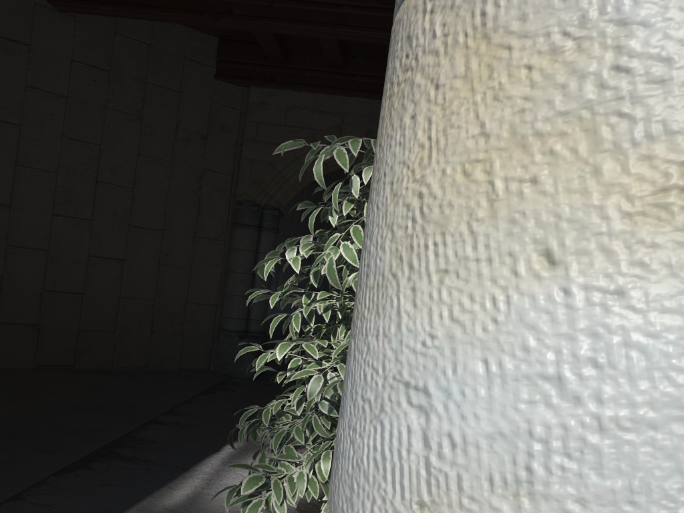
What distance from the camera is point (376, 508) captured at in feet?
0.73

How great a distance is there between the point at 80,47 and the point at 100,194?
1.26 meters

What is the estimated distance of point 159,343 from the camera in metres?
5.82

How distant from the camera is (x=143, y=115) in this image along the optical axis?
553 centimetres

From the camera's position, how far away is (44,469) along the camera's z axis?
3.01 meters

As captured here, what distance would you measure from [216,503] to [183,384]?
2.60m

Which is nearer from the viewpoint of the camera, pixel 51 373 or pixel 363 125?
pixel 51 373

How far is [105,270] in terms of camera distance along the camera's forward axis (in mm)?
5457

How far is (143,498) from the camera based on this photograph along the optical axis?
9.29 ft

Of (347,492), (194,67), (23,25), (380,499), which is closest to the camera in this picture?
(380,499)

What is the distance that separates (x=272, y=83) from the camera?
5.83 meters

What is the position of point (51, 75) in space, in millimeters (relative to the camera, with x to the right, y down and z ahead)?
(-2481, -1782, 5046)

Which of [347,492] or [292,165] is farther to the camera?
[292,165]

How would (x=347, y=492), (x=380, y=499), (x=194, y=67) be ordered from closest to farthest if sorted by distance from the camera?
(x=380, y=499), (x=347, y=492), (x=194, y=67)

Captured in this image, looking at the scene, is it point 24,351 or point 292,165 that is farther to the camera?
point 292,165

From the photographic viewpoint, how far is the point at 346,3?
4283 millimetres

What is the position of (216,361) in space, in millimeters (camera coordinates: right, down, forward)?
(-1264, 777, 5971)

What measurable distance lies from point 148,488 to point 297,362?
1911mm

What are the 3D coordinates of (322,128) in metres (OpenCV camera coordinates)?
(-0.20, -1.55, 5.91)

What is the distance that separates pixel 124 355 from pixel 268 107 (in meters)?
2.82

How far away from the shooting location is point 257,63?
5.85 metres

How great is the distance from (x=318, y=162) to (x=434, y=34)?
1.01 m

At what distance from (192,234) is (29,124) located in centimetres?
169
